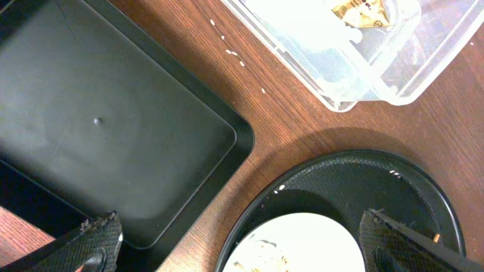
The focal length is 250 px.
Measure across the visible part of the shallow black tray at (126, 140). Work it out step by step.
Actual size: about 19.3 cm
Edge pixels: (19, 214), (157, 44)
Apparent size = sqrt((157 - 19)^2 + (214 - 44)^2) = 219 px
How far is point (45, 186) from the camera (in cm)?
23.8
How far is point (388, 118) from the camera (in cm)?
33.3
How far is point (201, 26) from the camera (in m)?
0.269
